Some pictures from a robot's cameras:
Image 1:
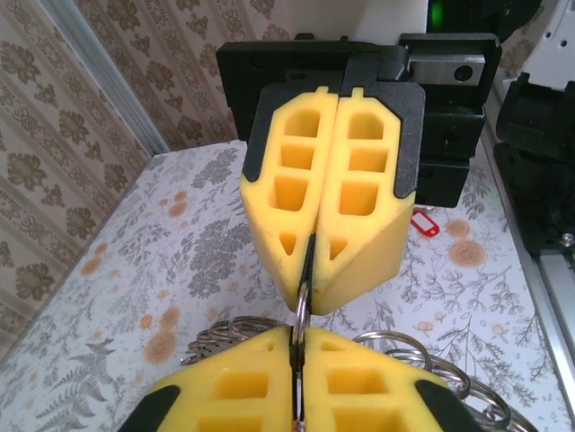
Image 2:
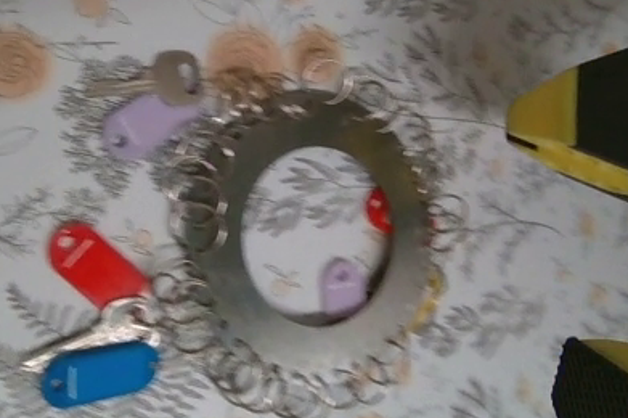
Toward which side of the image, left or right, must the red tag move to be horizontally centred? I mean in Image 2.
right
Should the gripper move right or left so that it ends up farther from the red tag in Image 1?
left
